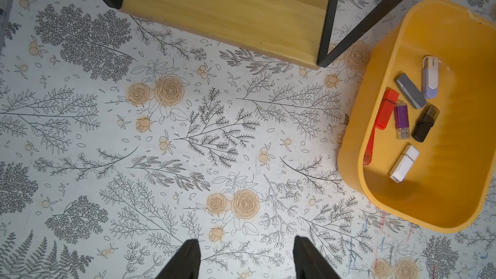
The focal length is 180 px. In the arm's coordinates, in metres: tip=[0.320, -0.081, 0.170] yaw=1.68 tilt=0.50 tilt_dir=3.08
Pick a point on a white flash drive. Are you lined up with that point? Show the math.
White flash drive: pixel (400, 169)
Spot straight below the gripper: (232, 183)
Error right in the picture ≈ 0.243 m
Error up in the picture ≈ 0.016 m
Picture right, in the arm's axes = (cos(yaw), sin(yaw)) = (cos(1.68), sin(1.68)) = (-0.109, 0.994)
Picture up, in the arm's axes = (-sin(yaw), cos(yaw)) = (-0.994, -0.109)
Move = error right · picture right + error up · picture up = 0.243 · (-0.109, 0.994) + 0.016 · (-0.994, -0.109) = (-0.042, 0.240) m
New position = tip + move = (0.320, -0.081) + (-0.042, 0.240) = (0.278, 0.159) m
Length of the move = √((-0.042)² + 0.240²) = 0.244 m
Lined up (within 0.02 m)? 0.244 ≥ 0.02, so no
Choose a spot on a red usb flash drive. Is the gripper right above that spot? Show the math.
Red usb flash drive: pixel (390, 98)
Spot straight below the gripper: (232, 183)
Error right in the picture ≈ 0.227 m
Error up in the picture ≈ 0.112 m
Picture right, in the arm's axes = (cos(yaw), sin(yaw)) = (cos(1.68), sin(1.68)) = (-0.109, 0.994)
Picture up, in the arm's axes = (-sin(yaw), cos(yaw)) = (-0.994, -0.109)
Move = error right · picture right + error up · picture up = 0.227 · (-0.109, 0.994) + 0.112 · (-0.994, -0.109) = (-0.136, 0.213) m
New position = tip + move = (0.320, -0.081) + (-0.136, 0.213) = (0.184, 0.132) m
Length of the move = √((-0.136)² + 0.213²) = 0.253 m
Lined up (within 0.02 m)? 0.253 ≥ 0.02, so no
